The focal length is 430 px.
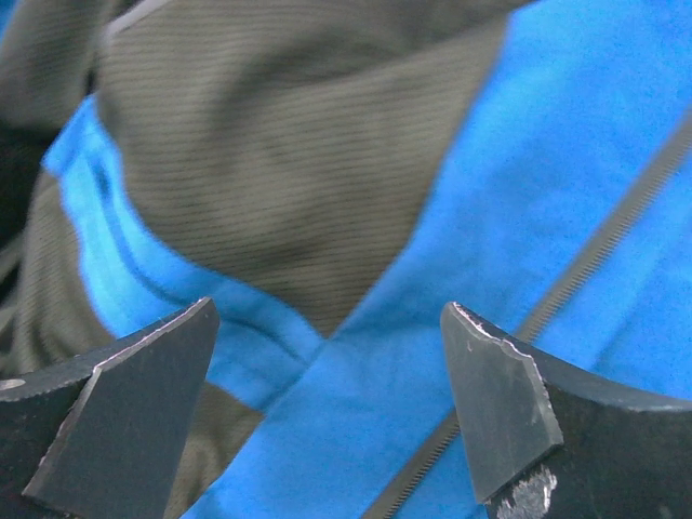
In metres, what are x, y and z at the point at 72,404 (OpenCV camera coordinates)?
(-0.047, 0.024, 0.072)

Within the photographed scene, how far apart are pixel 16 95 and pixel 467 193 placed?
0.247 metres

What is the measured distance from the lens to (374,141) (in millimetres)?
181

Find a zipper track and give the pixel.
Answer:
(589, 254)

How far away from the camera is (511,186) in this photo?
18.0cm

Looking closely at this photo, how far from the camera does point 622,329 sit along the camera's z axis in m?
0.170

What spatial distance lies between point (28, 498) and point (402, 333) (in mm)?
146

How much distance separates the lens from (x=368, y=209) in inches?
7.19

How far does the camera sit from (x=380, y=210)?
0.182 meters

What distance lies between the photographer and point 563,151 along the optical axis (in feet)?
0.588

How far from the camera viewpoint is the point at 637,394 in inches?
2.99

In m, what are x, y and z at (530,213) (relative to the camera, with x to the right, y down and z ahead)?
(0.079, -0.023, 0.181)

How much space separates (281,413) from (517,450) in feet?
0.423

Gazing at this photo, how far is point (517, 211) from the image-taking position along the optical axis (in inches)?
7.13

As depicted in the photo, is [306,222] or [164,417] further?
[306,222]

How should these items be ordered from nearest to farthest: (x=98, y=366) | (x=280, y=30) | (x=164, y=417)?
(x=98, y=366), (x=164, y=417), (x=280, y=30)

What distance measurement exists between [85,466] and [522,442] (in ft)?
0.278

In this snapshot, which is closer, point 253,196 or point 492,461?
point 492,461
